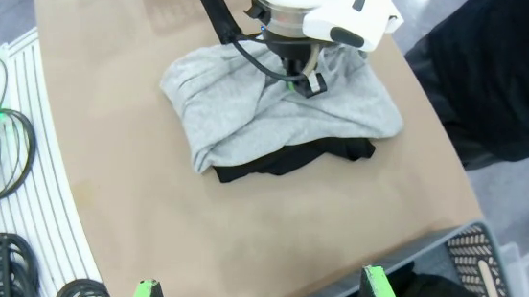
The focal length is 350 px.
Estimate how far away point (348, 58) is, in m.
0.498
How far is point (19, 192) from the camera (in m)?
0.630
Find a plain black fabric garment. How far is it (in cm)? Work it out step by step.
Location: (288, 158)
Endpoints: (217, 173), (371, 143)
Size in the image = √((371 - 217)² + (173 - 143)²) = 157 px
Physical size ≈ 22.5 cm
Distance from the camera = focal length · physical size / size in the image = 350 · 22.5 / 157 = 50.2 cm
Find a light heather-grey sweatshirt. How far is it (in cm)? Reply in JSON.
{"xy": [249, 113], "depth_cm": 47.2}
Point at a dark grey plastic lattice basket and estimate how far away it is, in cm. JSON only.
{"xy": [485, 276], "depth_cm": 42.7}
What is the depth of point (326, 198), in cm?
50.9
